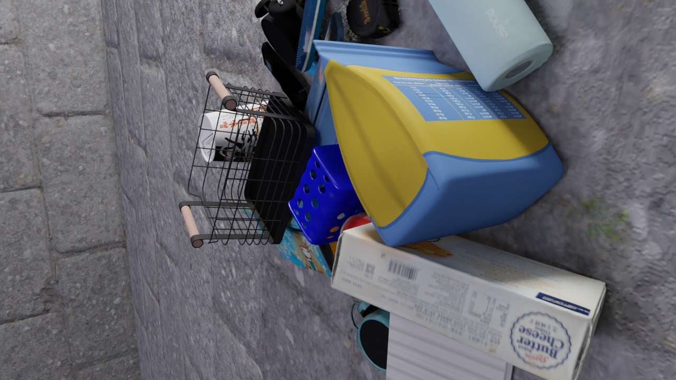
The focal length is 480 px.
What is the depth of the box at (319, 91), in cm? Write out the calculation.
Edges: (339, 12), (314, 145)
Actual size ≈ 18.7 cm
Apparent size = √((339 - 314)² + (145 - 12)²) = 135 px
Distance from the camera = focal length · actual size / apparent size = 480 · 18.7 / 135 = 66.5 cm
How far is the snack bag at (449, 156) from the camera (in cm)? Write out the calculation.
Edges: (318, 140), (549, 140)
Actual size ≈ 21.4 cm
Apparent size = 549 - 318 = 231 px
Distance from the camera = focal length · actual size / apparent size = 480 · 21.4 / 231 = 44.5 cm
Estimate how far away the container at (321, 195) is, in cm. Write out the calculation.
Edges: (306, 163), (337, 240)
Actual size ≈ 11.3 cm
Apparent size = √((337 - 306)² + (240 - 163)²) = 83 px
Distance from the camera = focal length · actual size / apparent size = 480 · 11.3 / 83 = 65.3 cm
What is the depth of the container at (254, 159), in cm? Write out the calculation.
Edges: (259, 89), (226, 243)
Actual size ≈ 24.3 cm
Apparent size = √((259 - 226)² + (243 - 89)²) = 157 px
Distance from the camera = focal length · actual size / apparent size = 480 · 24.3 / 157 = 74.3 cm
